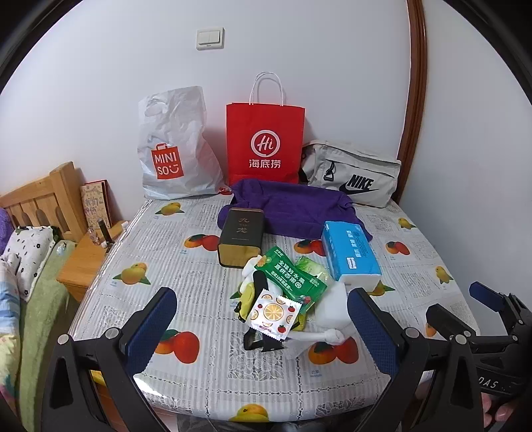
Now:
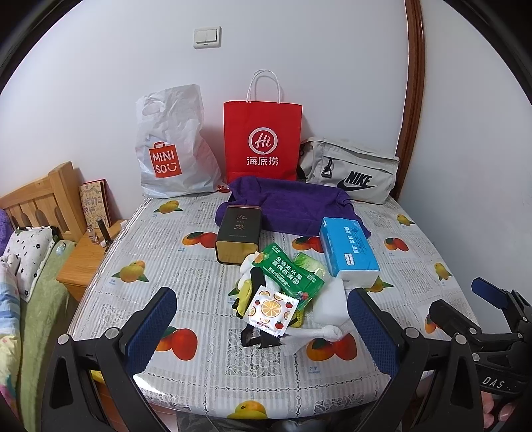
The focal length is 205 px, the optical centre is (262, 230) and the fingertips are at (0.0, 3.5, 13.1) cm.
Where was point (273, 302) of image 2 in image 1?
[276, 305]
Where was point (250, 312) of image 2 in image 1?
[252, 316]
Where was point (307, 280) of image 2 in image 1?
[309, 284]
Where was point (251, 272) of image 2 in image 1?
[254, 276]
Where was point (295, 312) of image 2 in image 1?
[297, 316]
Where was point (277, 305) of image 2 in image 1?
[279, 309]
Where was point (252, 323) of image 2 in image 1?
[254, 326]
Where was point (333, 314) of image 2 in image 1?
[335, 317]
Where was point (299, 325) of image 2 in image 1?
[301, 328]
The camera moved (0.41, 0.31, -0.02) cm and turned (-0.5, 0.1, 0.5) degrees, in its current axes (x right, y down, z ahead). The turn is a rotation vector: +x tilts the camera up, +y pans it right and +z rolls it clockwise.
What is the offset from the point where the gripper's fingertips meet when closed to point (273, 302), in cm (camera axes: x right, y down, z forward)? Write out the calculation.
In image 1: (276, 305)
Lens distortion: small
With the camera's turn undone = (276, 305) rotated by (0.5, -0.1, -0.5) degrees = (276, 303)
Disparity in x = 276 - 273 = 3 px, too small to triangulate
Depth by eye ≈ 28.6 cm
Right of the camera ≈ 1.6 cm
Down from the camera ≈ 10.4 cm
Offset = (right, down, depth) - fingertips = (1.6, 10.4, 28.6) - (0.0, 3.5, 13.1) = (1.6, 6.9, 15.5) cm
Between the fingers? no
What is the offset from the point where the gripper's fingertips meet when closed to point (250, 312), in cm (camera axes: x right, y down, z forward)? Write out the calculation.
In image 1: (252, 316)
Lens distortion: small
With the camera's turn undone = (252, 316) rotated by (0.5, -0.1, -0.5) degrees = (252, 314)
Disparity in x = 252 - 250 = 2 px, too small to triangulate
Depth by eye ≈ 28.2 cm
Right of the camera ≈ -1.8 cm
Down from the camera ≈ 11.9 cm
Offset = (right, down, depth) - fingertips = (-1.8, 11.9, 28.2) - (0.0, 3.5, 13.1) = (-1.8, 8.4, 15.1) cm
Between the fingers? no
